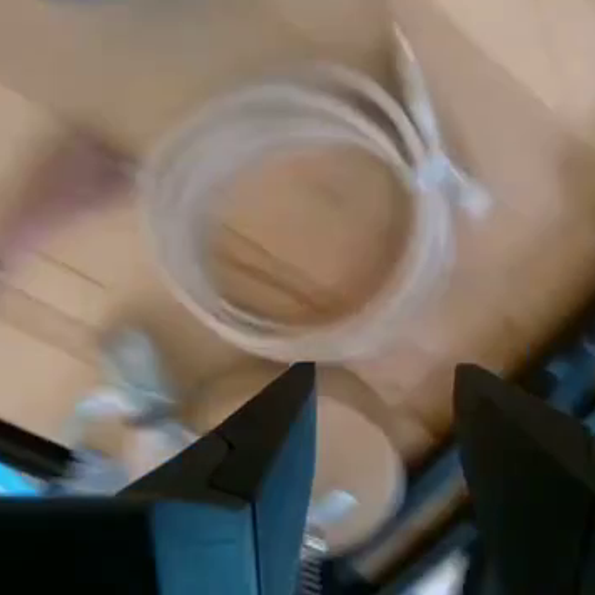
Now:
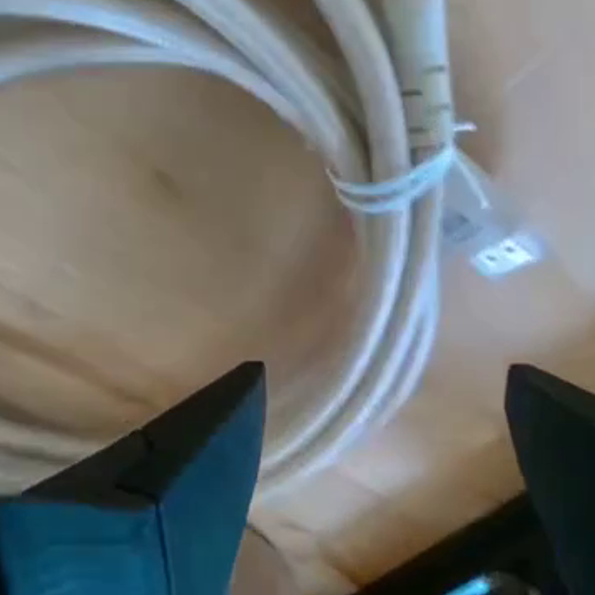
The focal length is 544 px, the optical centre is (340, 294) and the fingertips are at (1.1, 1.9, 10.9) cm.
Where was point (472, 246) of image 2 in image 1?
[460, 200]
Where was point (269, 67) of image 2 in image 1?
[370, 138]
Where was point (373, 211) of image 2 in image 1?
[419, 193]
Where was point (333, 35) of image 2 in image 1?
[392, 121]
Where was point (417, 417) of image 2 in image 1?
[448, 298]
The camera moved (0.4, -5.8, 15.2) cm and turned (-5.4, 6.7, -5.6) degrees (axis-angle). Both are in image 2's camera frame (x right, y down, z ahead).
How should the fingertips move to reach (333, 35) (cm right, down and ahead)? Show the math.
Same point in image 1: (392, 121)
Lens distortion: small, but the point shifts too little to triangulate reliably
Estimated depth ≈ 9.7 cm
Right of the camera = (x - centre x) · depth / focal length = (333 - 340) · 9.7 / 544 = -0.1 cm
Down from the camera = (y - centre y) · depth / focal length = (35 - 294) · 9.7 / 544 = -4.6 cm
From the fingertips = (right, down, depth) - fingertips = (-0.1, -4.6, 9.7) - (1.1, 1.9, 10.9) = (-1.2, -6.5, -1.2) cm
Between the fingers? no
